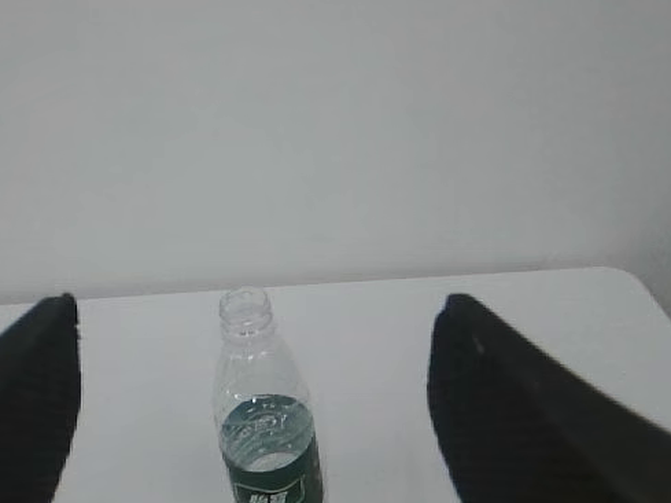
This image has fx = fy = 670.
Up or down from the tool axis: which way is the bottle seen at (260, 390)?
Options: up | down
down
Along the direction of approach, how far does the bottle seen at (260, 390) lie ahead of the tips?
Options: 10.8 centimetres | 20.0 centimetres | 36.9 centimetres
20.0 centimetres
